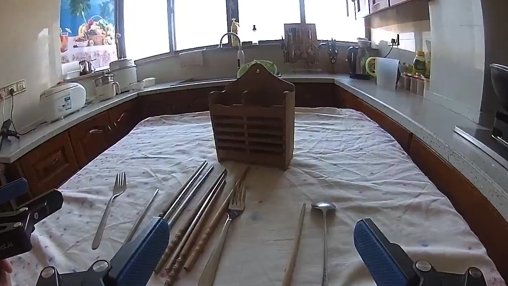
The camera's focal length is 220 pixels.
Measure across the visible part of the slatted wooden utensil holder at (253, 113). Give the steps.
Real size ~ 19.4 cm
Opposite edges: (250, 164), (252, 65)
Apparent size = sqrt((252 - 250)**2 + (164 - 65)**2) = 99 px
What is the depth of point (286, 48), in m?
1.598
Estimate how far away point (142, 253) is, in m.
0.074
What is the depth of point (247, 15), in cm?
181.3
